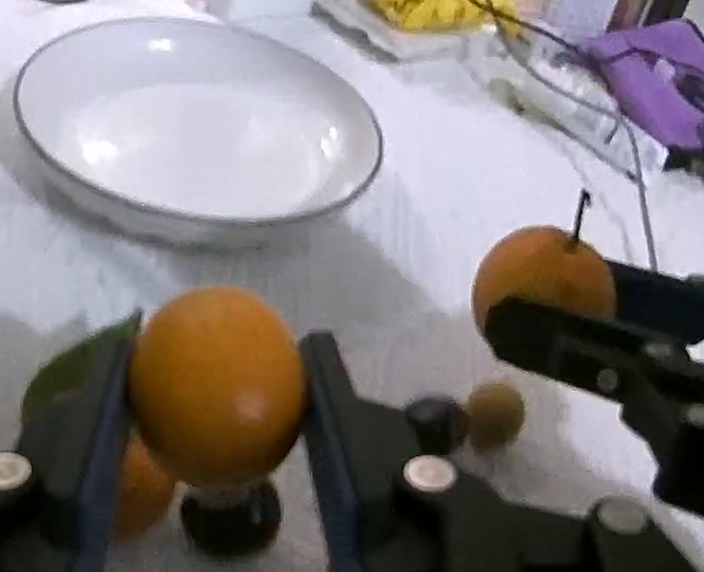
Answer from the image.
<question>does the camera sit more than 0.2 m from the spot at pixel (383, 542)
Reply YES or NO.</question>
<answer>NO.</answer>
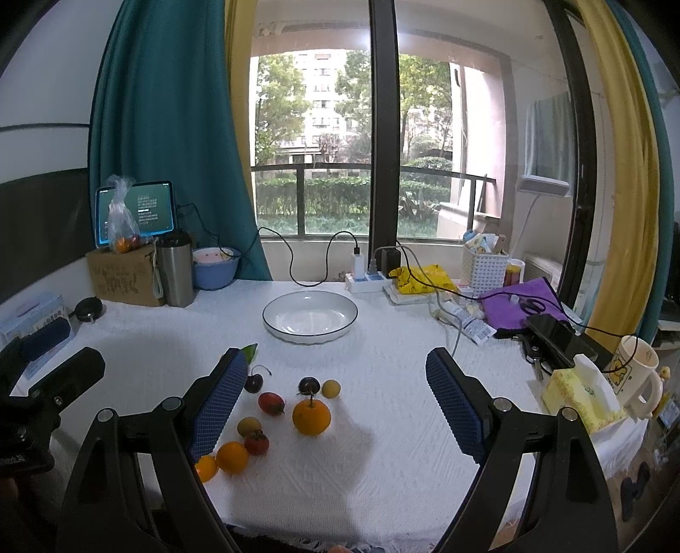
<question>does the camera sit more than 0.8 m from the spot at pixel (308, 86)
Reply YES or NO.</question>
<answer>YES.</answer>
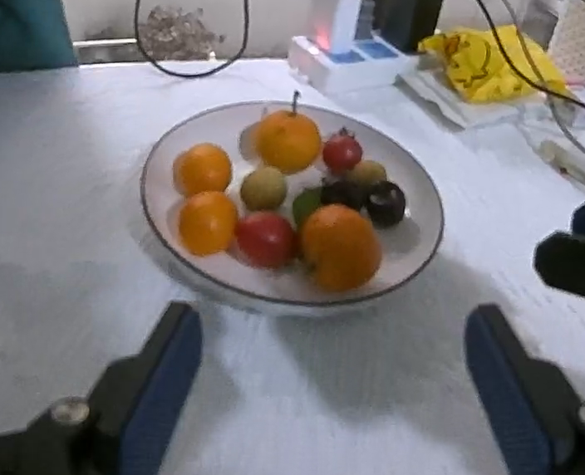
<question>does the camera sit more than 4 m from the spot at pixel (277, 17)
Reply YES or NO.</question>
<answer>NO.</answer>
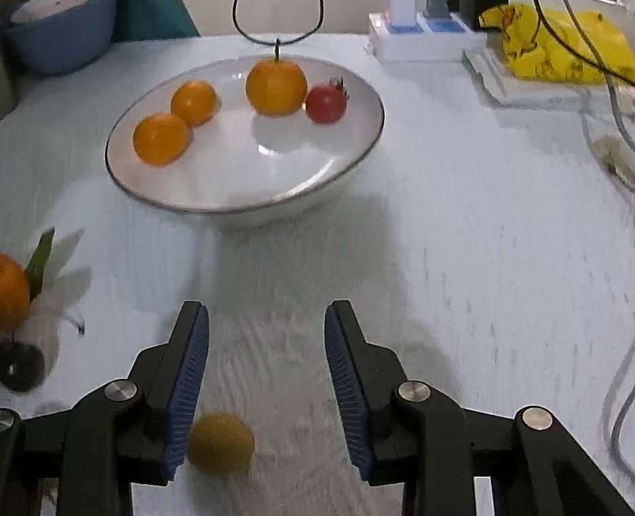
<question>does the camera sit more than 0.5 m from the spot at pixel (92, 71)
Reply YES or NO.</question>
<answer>NO.</answer>
